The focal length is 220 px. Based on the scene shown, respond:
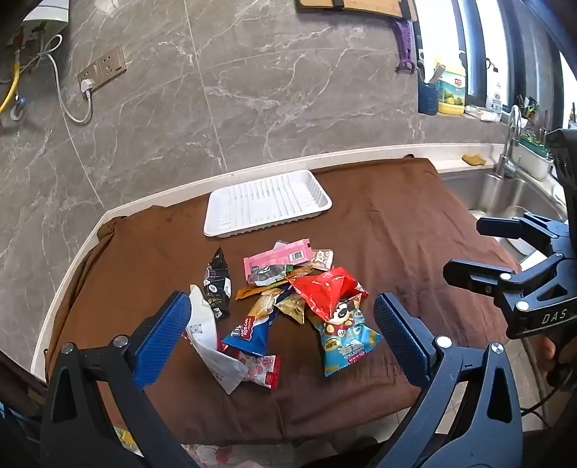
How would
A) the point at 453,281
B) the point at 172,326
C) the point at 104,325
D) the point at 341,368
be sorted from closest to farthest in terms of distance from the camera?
the point at 172,326 < the point at 453,281 < the point at 341,368 < the point at 104,325

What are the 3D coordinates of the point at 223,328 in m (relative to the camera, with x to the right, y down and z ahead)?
(-0.088, 0.148, 0.316)

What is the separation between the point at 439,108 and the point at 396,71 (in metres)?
0.239

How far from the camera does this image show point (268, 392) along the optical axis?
23.4 centimetres

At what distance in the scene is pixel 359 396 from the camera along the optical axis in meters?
0.210

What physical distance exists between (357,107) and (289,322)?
0.573 meters

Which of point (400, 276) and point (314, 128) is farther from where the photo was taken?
point (314, 128)

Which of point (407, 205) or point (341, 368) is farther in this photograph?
point (407, 205)

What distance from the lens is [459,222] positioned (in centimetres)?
40.6

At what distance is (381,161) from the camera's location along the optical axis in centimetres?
63.0

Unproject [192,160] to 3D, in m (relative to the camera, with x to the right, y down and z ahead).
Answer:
(-0.245, -0.200, 0.573)

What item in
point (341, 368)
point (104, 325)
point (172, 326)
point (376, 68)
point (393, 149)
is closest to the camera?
point (172, 326)

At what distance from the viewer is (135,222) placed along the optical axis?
1.893ft

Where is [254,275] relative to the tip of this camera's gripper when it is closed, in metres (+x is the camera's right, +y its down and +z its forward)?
(-0.040, 0.034, 0.215)

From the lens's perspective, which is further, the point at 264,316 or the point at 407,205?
the point at 407,205

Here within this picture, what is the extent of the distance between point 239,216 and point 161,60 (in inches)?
18.43

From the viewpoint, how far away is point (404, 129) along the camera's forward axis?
0.593 m

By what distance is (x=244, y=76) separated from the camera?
1.479ft

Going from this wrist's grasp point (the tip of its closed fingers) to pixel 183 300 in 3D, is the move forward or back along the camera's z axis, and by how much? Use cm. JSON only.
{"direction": "back", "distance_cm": 2.8}

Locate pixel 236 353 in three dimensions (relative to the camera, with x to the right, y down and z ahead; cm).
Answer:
(-6.1, 16.9, 27.7)

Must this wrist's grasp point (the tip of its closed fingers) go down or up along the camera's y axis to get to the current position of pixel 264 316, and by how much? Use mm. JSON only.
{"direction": "down", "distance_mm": 83}

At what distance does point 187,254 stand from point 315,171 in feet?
1.364

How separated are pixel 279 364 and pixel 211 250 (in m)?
0.281

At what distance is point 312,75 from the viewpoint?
46.9 centimetres

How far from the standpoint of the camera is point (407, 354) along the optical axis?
0.072 meters

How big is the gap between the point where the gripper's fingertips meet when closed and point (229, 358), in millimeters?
182

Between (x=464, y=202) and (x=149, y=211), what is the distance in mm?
1224
